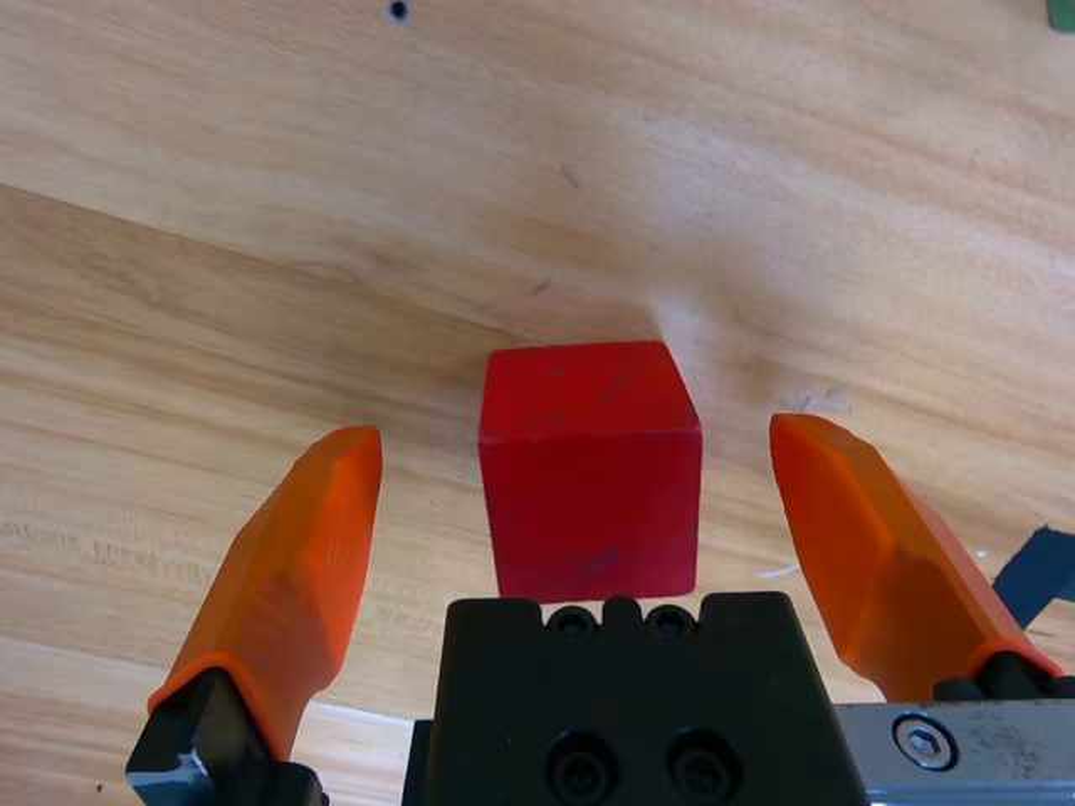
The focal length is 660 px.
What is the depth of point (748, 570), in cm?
18.3
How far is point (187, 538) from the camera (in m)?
0.177
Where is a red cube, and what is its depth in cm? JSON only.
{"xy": [592, 465], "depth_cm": 11.4}
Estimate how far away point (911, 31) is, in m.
0.120
